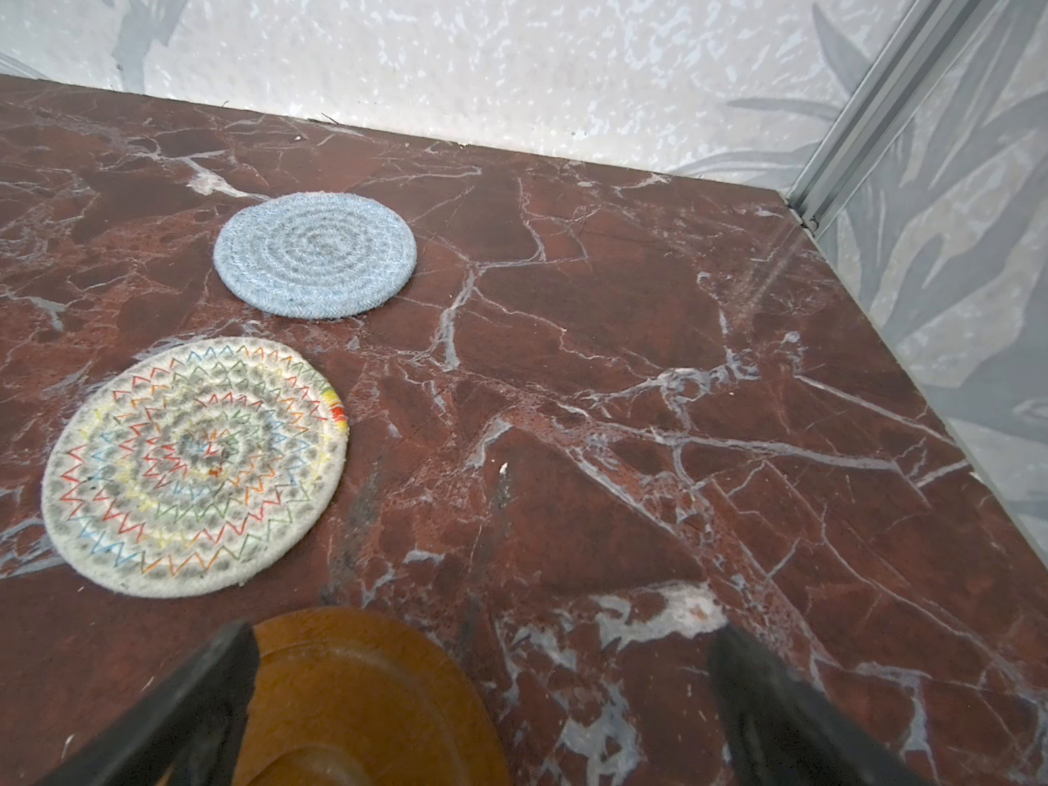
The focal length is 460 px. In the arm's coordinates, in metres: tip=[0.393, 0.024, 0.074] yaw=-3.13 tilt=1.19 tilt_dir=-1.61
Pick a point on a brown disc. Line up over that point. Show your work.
Brown disc: at (365, 705)
Where the gripper would land: (448, 697)
Gap right in the image ≈ -0.025 m
Gap up in the image ≈ -0.002 m
Image right, in the arm's axes = (cos(yaw), sin(yaw)) = (cos(-3.13), sin(-3.13)) = (-1.000, -0.012)
Image up, in the arm's axes = (-sin(yaw), cos(yaw)) = (0.012, -1.000)
Move = gap right · image right + gap up · image up = -0.025 · (-1.000, -0.012) + (-0.002) · (0.012, -1.000) = (0.025, 0.002) m
Goal = tip + move = (0.393, 0.024) + (0.025, 0.002) = (0.418, 0.026) m
Length of the move = √(0.025² + 0.002²) = 0.025 m
Lined up before moving (within 0.02 m)? 0.025 ≥ 0.02, so no
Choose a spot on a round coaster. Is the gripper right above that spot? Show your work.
Round coaster: at (198, 460)
Where the gripper would land: (448, 697)
Gap right in the image ≈ -0.098 m
Gap up in the image ≈ 0.071 m
Image right, in the arm's axes = (cos(yaw), sin(yaw)) = (cos(-3.13), sin(-3.13)) = (-1.000, -0.012)
Image up, in the arm's axes = (-sin(yaw), cos(yaw)) = (0.012, -1.000)
Move = gap right · image right + gap up · image up = -0.098 · (-1.000, -0.012) + 0.071 · (0.012, -1.000) = (0.099, -0.070) m
Goal = tip + move = (0.393, 0.024) + (0.099, -0.070) = (0.492, -0.046) m
Length of the move = √(0.099² + (-0.070)²) = 0.121 m
Lined up (within 0.02 m)? 0.121 ≥ 0.02, so no
